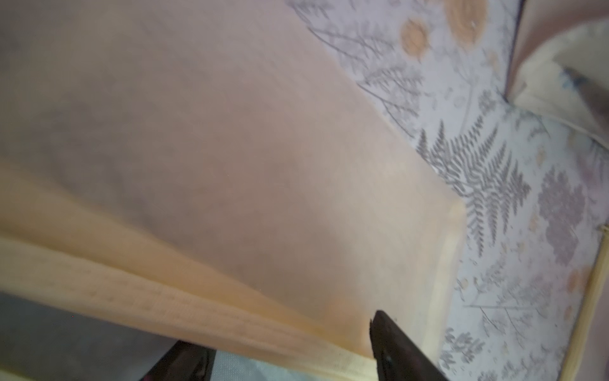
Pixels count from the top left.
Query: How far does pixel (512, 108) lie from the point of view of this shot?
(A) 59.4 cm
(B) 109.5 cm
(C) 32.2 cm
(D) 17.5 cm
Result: D
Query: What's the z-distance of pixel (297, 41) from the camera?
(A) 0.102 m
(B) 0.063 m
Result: A
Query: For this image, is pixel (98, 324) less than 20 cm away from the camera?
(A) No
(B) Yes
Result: B
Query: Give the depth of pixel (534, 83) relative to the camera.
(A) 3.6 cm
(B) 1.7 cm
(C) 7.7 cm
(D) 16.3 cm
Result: D
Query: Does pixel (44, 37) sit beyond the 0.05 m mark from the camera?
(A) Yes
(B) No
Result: A
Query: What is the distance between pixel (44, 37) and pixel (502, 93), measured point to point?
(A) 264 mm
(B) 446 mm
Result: A
